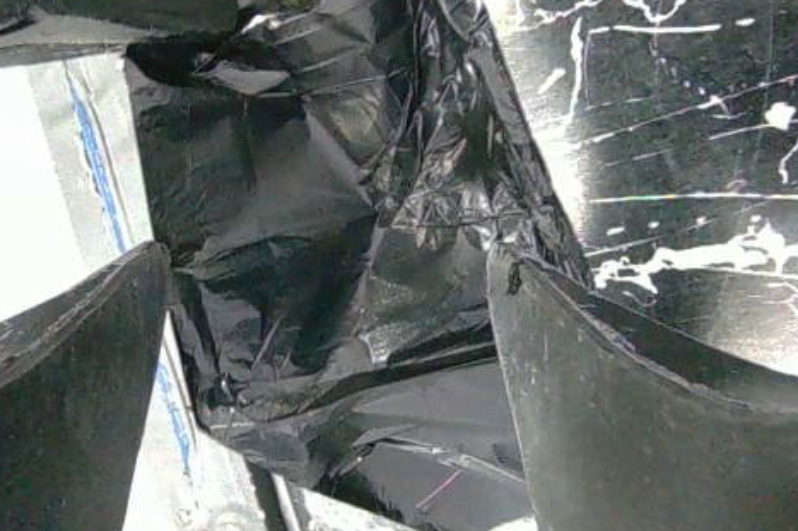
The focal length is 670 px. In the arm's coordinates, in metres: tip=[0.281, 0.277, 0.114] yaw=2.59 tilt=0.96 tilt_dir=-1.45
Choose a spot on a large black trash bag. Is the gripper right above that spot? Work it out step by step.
Large black trash bag: pixel (340, 157)
Spot straight below the gripper: (539, 188)
Error right in the picture ≈ -0.020 m
Error up in the picture ≈ 0.018 m
Picture right, in the arm's axes = (cos(yaw), sin(yaw)) = (cos(2.59), sin(2.59)) = (-0.852, 0.524)
Picture up, in the arm's axes = (-sin(yaw), cos(yaw)) = (-0.524, -0.852)
Move = error right × picture right + error up × picture up = -0.020 × (-0.852, 0.524) + 0.018 × (-0.524, -0.852) = (0.008, -0.026) m
Target = tip + move = (0.281, 0.277) + (0.008, -0.026) = (0.289, 0.251) m
Length of the move = √(0.008² + (-0.026)²) = 0.027 m
Lined up (within 0.02 m)? 0.027 ≥ 0.02, so no
